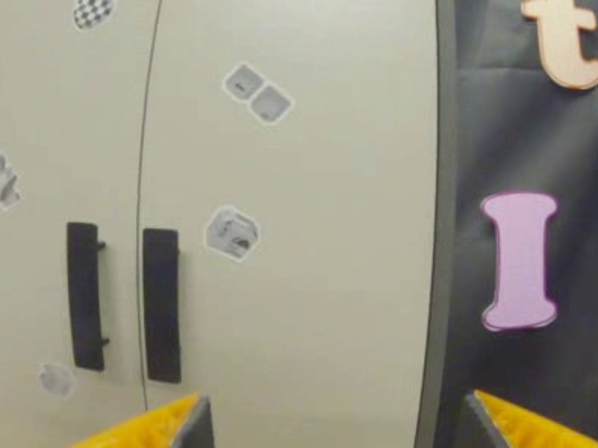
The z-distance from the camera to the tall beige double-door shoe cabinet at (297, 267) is 402 mm.
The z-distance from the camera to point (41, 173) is 418 mm.
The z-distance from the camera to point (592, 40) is 908 mm.
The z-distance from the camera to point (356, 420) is 408 mm.
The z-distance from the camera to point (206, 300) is 410 mm.
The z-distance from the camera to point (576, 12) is 908 mm.
